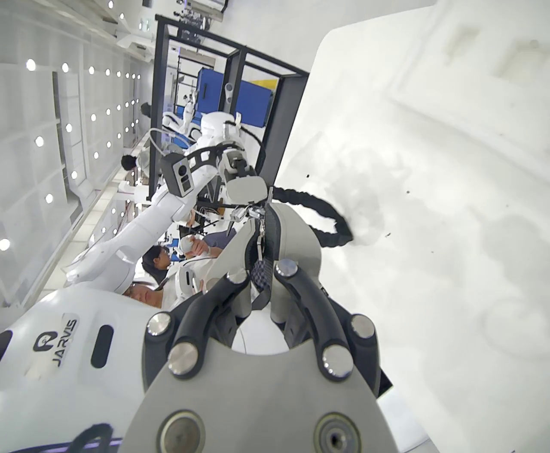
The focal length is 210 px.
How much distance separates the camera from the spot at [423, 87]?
29.9 centimeters
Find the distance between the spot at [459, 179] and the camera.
28.4 centimeters
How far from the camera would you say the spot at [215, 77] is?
167.7 centimeters
